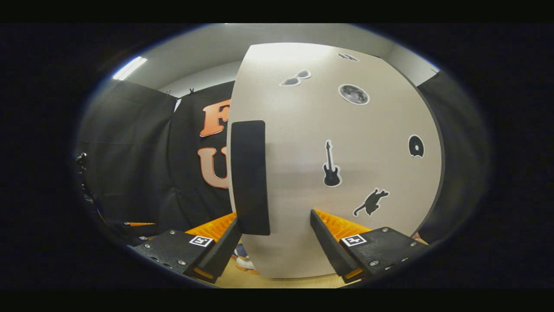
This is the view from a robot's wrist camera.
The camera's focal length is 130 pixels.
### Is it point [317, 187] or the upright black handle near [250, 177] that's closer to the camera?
upright black handle near [250, 177]

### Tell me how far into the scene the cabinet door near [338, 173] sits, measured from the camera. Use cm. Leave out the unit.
15.2

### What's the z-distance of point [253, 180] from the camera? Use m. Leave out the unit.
0.124

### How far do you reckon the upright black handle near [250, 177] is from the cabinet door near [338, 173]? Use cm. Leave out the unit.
10.6

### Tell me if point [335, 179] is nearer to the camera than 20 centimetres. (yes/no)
Yes

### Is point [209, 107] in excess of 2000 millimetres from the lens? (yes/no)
No

